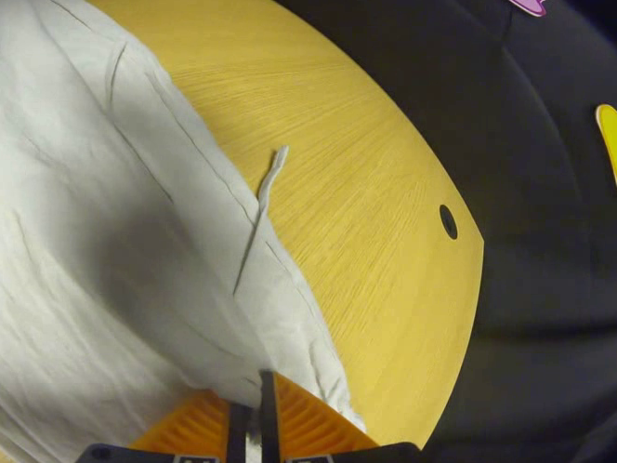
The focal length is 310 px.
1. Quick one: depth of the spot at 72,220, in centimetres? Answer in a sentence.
The depth of the spot at 72,220 is 10.3 centimetres.
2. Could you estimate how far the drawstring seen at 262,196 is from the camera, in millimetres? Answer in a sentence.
The z-distance from the camera to the drawstring seen at 262,196 is 184 millimetres.
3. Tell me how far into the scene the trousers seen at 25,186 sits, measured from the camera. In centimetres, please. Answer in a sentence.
The camera is separated from the trousers seen at 25,186 by 9.0 centimetres.
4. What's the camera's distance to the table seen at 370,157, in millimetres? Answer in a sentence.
The distance between the lens and the table seen at 370,157 is 316 millimetres.
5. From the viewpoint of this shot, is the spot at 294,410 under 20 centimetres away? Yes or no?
yes
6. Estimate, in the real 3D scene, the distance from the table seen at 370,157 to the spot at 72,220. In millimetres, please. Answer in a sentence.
Measured point to point, the table seen at 370,157 and the spot at 72,220 are 289 millimetres apart.
